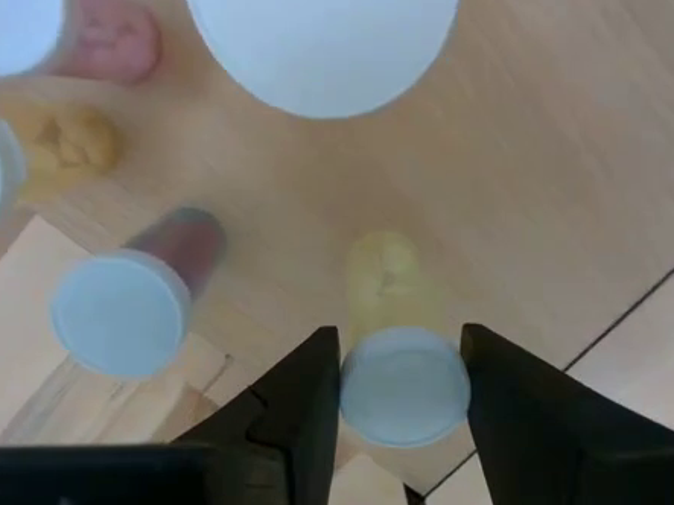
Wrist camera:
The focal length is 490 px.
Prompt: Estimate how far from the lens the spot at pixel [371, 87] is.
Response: Approx. 8.4 centimeters

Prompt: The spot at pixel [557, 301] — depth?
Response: Approx. 16.9 centimeters

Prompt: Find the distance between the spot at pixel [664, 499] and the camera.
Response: Approx. 4.3 centimeters

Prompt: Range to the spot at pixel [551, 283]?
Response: Approx. 16.7 centimeters

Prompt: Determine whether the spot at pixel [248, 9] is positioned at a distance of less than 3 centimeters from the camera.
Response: No

